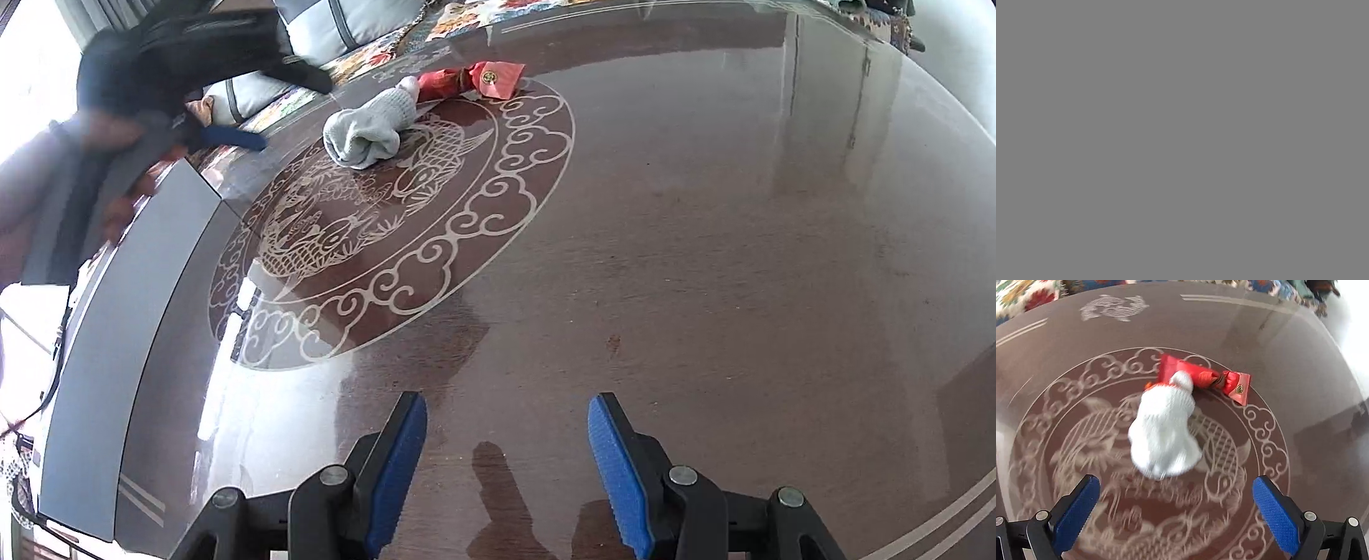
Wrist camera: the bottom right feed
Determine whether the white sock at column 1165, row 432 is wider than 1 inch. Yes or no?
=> yes
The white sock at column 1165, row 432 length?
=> 3.4 inches
